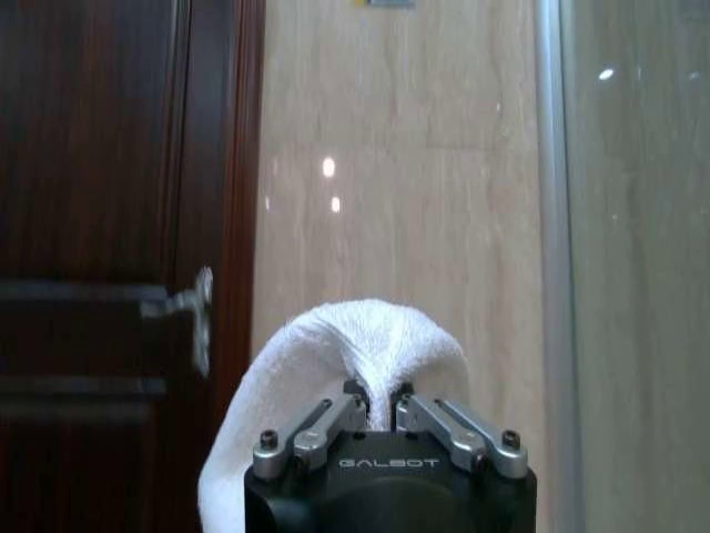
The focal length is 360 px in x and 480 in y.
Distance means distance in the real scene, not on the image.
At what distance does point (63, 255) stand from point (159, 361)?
9.86 inches

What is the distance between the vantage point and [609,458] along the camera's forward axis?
1.941 ft

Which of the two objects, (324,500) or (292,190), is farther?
(292,190)

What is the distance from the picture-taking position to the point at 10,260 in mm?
702

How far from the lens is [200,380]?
27.38 inches

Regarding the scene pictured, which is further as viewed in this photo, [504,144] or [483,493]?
[504,144]

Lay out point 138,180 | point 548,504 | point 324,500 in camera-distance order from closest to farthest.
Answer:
1. point 324,500
2. point 548,504
3. point 138,180

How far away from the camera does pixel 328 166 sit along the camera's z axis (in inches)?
25.54

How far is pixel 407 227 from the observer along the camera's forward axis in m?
0.64

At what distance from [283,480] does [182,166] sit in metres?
0.74

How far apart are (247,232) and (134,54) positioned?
17.28 inches

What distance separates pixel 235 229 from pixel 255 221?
0.04 m

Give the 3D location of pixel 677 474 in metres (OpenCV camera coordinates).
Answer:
(0.637, 0.310, 0.718)

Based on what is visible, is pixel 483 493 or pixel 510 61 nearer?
pixel 483 493

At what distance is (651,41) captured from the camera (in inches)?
30.15

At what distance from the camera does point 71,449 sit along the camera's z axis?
67.2 cm

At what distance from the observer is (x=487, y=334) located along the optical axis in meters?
0.63

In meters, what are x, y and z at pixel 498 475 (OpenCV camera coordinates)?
(0.049, 0.054, 0.125)

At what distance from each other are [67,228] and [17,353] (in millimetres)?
199

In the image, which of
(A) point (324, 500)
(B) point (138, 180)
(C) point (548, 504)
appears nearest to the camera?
(A) point (324, 500)

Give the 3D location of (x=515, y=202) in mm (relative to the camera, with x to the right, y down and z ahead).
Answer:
(286, -92, 660)

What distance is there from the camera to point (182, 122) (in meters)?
0.75

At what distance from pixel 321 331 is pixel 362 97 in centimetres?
52.1
